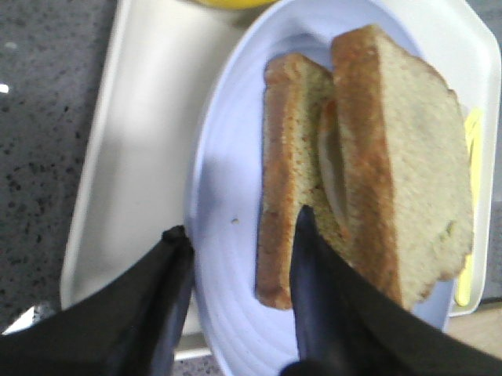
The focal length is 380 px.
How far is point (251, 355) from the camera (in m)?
0.17
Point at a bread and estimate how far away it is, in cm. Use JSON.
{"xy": [401, 124], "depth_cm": 16.9}
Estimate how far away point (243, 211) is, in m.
0.18
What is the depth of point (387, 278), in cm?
14.5
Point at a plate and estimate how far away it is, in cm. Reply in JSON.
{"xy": [249, 336], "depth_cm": 17.8}
